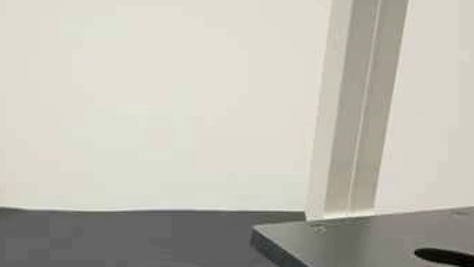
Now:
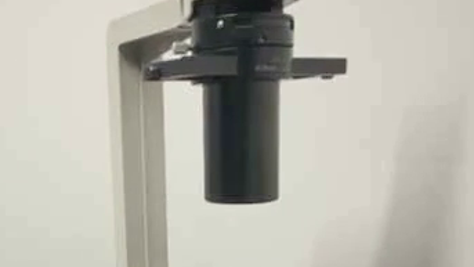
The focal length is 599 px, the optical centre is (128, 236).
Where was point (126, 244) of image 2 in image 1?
[331, 159]
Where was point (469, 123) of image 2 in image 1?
out of view
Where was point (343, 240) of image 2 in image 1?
out of view
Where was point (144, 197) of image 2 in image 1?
[364, 100]
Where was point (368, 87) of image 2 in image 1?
out of view
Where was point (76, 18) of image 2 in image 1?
out of view
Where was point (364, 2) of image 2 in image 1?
out of view
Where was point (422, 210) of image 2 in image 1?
out of view
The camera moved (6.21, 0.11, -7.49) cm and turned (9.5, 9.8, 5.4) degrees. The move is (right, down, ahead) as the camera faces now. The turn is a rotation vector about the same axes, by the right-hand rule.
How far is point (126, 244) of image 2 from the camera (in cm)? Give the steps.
In image 1: (331, 159)
Lens distortion: small
Corrected for the turn = (331, 159) rotated by (-9.5, -9.8, -5.4) degrees = (218, 247)
Disparity in x = 218 − 126 = 92 px
Pixels from centre = 218 − 128 = 90 px
Depth = (focal length × move right − pixels from centre × move ahead) / disparity = (599 × 6.21 − 90 × (-7.49)) / 92 = (3719.79 − (-674.1)) / 92 = 4393.89 / 92 = 47.8 cm
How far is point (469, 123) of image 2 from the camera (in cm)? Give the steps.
In image 1: out of view, so can't triangulate
Depth ≈ 46.0 cm
